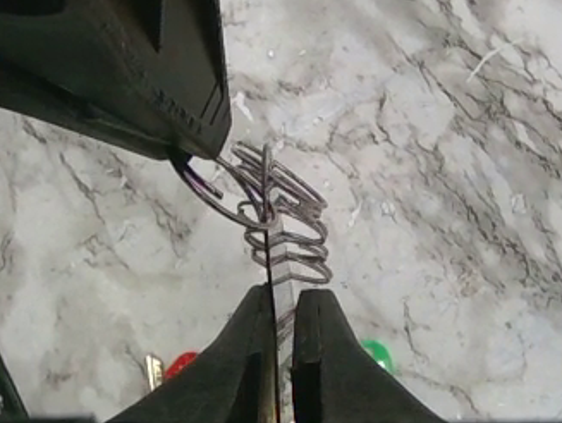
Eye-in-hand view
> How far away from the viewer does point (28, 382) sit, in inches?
Somewhere near 14.0 in.
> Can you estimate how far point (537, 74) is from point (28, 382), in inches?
Approximately 12.4 in.
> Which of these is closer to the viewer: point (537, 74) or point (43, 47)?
It's point (43, 47).
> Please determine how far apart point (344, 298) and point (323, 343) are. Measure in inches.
roughly 9.6 in
